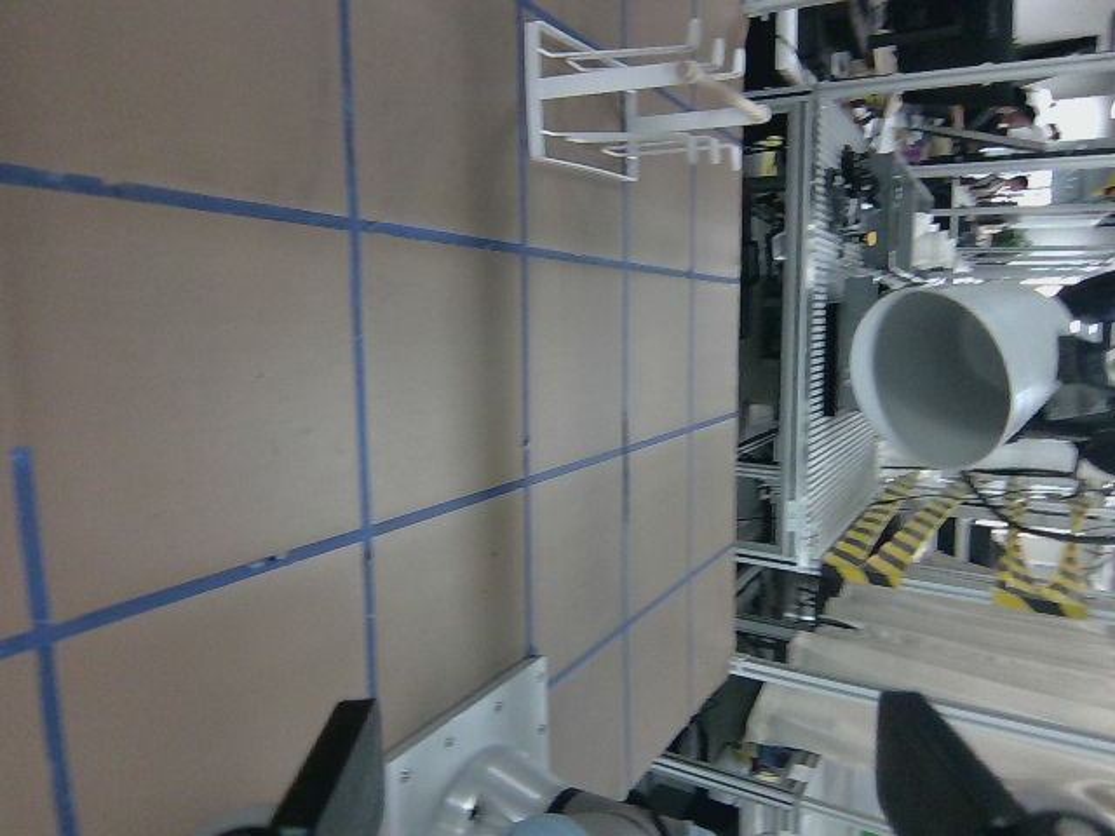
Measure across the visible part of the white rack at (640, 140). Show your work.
Physical size ≈ 22.8 cm
Edge pixels: (527, 101), (746, 99)
Size in the image = √((746 − 527)² + (101 − 99)²) = 219 px
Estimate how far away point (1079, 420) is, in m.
0.44
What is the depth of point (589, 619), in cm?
100.3
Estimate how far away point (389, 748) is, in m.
0.69
